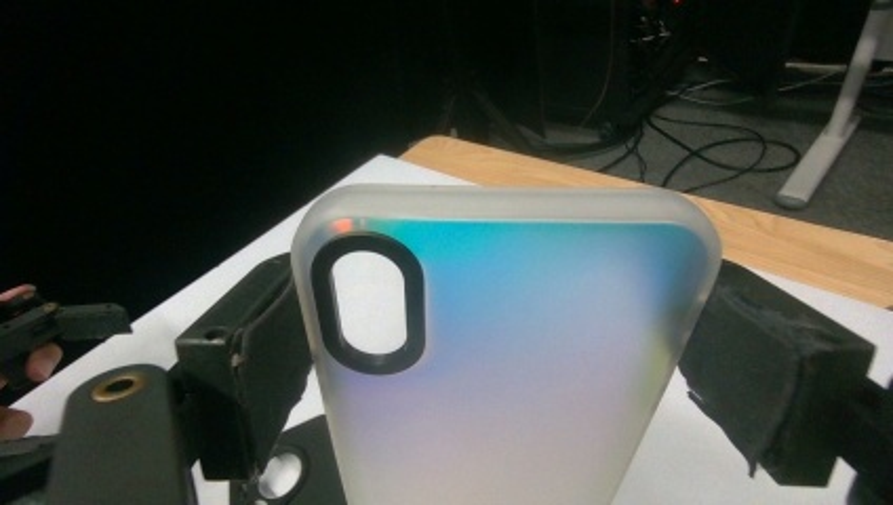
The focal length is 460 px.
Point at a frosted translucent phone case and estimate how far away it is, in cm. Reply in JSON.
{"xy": [559, 278], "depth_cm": 7.2}
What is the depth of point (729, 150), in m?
1.477
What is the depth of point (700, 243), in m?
0.069
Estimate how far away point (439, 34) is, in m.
1.405
